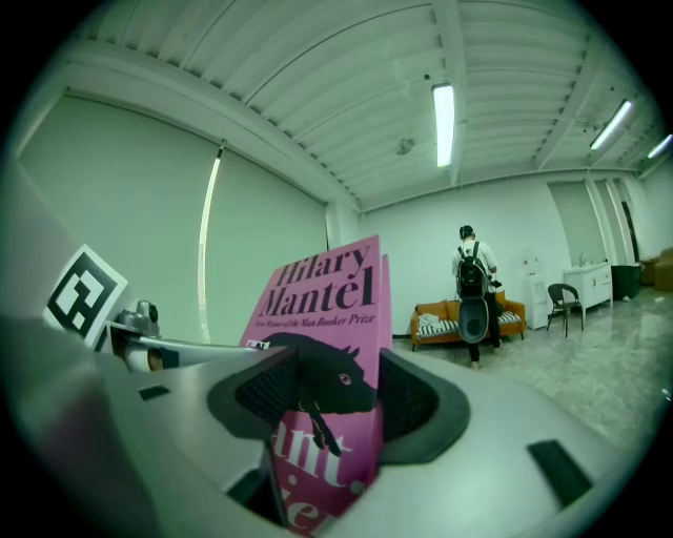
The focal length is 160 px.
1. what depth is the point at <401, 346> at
2.55 m
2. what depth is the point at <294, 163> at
1.71 m
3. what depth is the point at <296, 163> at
1.71 m
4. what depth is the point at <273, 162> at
1.58 m
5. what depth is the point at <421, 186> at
2.66 m
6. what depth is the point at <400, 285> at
2.92 m
